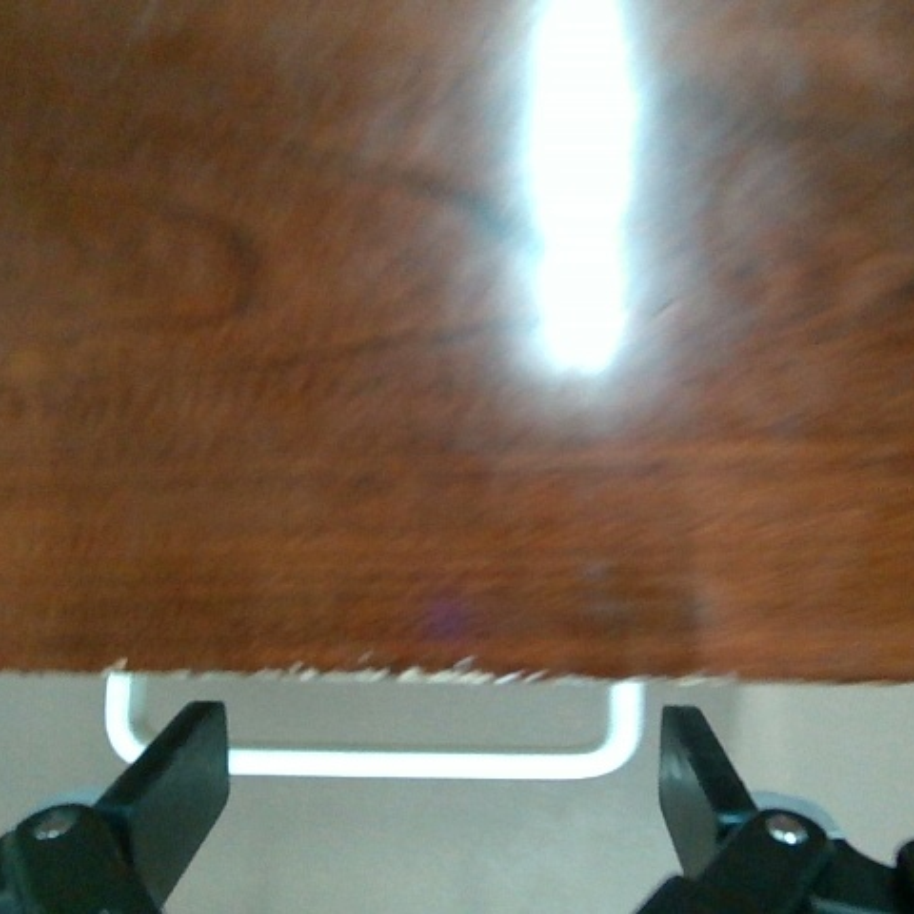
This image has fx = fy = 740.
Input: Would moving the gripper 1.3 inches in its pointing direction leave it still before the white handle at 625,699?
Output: yes
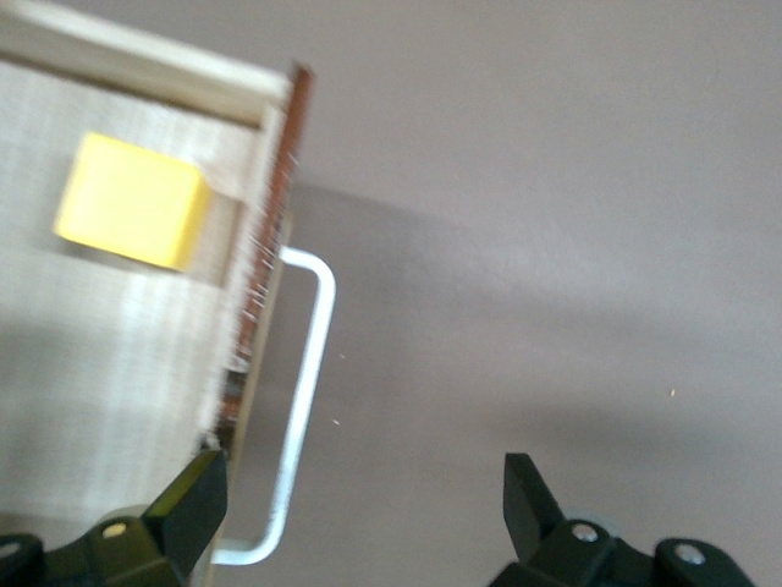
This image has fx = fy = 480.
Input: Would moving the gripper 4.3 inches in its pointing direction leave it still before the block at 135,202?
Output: no
